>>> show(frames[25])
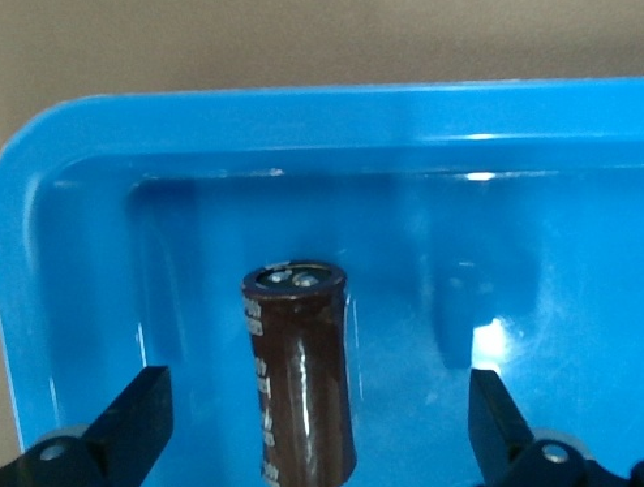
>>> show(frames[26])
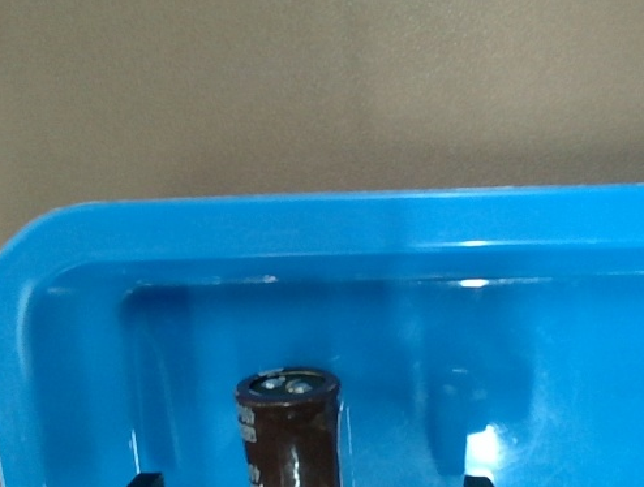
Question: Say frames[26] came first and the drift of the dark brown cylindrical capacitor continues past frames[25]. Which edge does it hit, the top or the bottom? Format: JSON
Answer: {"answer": "the top"}

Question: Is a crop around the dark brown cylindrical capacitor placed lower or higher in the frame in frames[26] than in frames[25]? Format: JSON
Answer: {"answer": "lower"}

